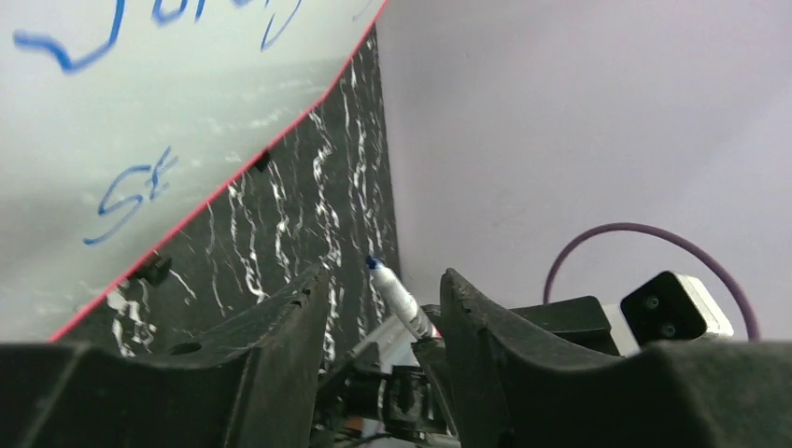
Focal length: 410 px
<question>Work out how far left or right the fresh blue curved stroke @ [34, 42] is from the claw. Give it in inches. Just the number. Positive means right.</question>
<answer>-3.0</answer>
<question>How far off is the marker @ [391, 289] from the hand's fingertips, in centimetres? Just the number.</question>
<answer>0.6</answer>
